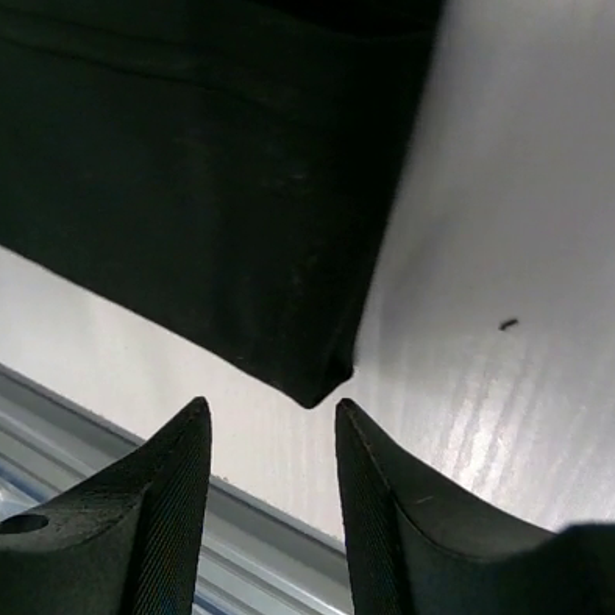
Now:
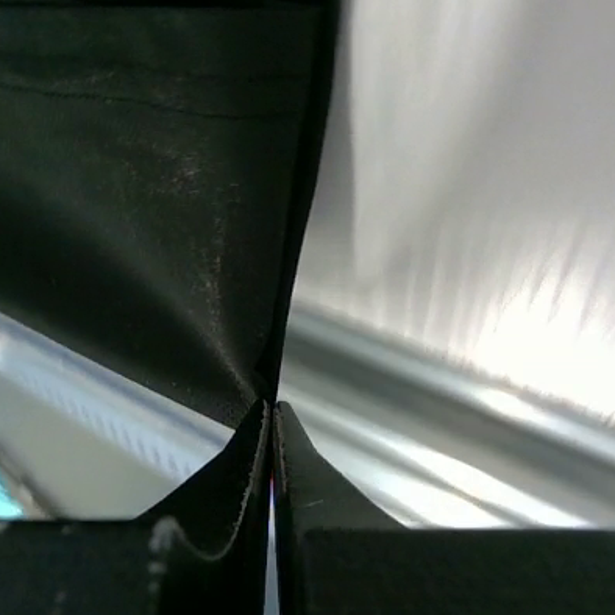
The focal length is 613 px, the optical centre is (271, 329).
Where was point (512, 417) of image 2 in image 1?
out of view
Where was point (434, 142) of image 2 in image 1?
[441, 461]
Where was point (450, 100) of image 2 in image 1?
[455, 442]
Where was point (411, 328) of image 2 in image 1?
hidden
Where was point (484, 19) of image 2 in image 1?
[483, 408]
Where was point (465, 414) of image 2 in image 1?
out of view
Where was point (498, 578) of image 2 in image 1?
on the gripper
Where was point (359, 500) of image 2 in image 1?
on the gripper
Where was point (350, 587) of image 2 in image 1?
on the gripper
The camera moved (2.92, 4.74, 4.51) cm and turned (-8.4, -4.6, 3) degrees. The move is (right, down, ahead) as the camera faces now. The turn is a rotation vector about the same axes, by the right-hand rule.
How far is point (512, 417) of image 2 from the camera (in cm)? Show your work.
Same point in image 1: out of view, so can't triangulate
Depth ≈ 16.5 cm
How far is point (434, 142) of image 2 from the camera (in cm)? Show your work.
Same point in image 1: (441, 461)
Lens distortion: small
Without the rotation = (441, 461) rotated by (8.4, 4.6, -3) degrees = (496, 361)
Parallax in y = 361 − 142 = 219 px
Pixels from centre = 361 − 329 = 32 px
Depth = (focal length × move down − pixels from centre × move ahead) ÷ parallax = (613 × 4.74 − 32 × 4.51) ÷ 219 = (2905.62 − 144.32) ÷ 219 = 2761.3 ÷ 219 = 12.6 cm
